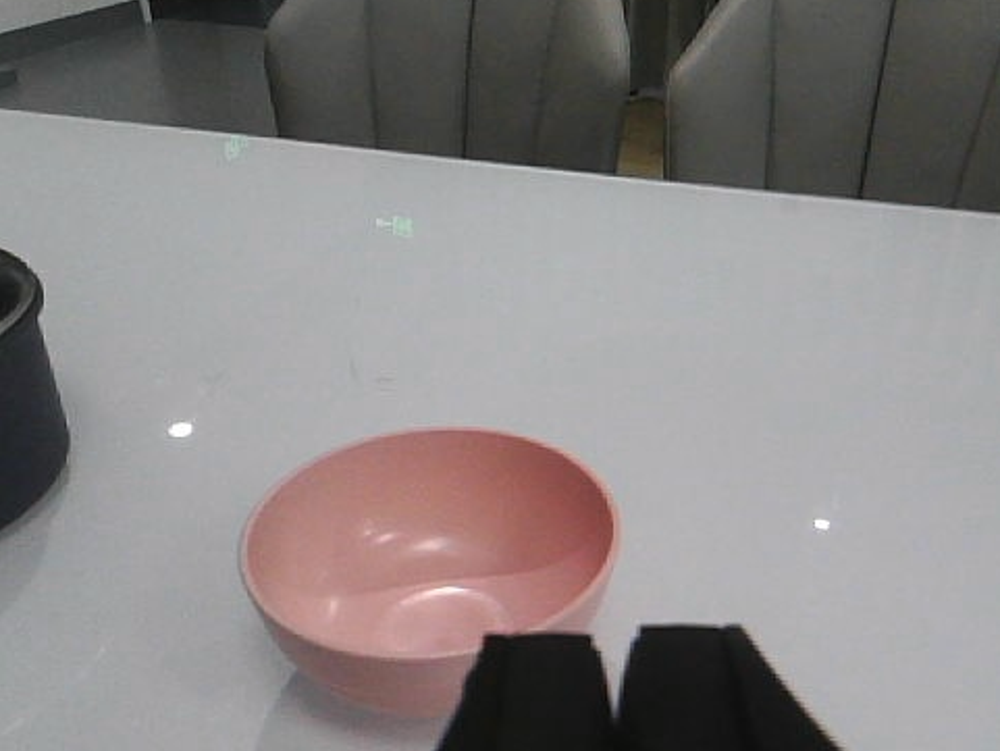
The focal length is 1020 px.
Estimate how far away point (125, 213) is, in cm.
77.8
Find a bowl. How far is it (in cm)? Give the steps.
Pixel: (410, 546)
Edge pixels: (282, 646), (580, 464)
Size in pixels = √((580 − 282)² + (646 − 464)²) = 349 px
Actual size ≈ 13.3 cm
Depth = focal length × actual size ÷ size in pixels = 1020 × 13.3 ÷ 349 = 38.9 cm
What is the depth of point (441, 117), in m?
1.371
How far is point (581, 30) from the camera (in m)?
1.232
